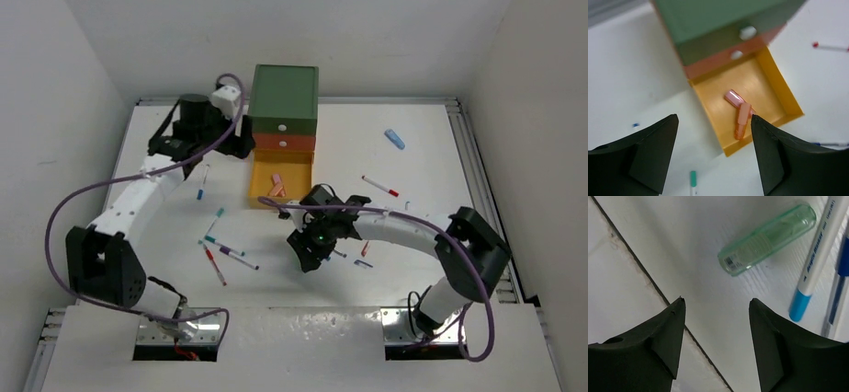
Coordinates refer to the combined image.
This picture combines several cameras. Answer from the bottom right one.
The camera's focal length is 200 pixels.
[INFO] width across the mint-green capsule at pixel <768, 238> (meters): 0.025
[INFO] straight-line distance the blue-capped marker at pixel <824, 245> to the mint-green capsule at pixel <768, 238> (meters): 0.042
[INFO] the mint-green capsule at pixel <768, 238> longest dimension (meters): 0.086
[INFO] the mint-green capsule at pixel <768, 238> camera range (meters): 0.159
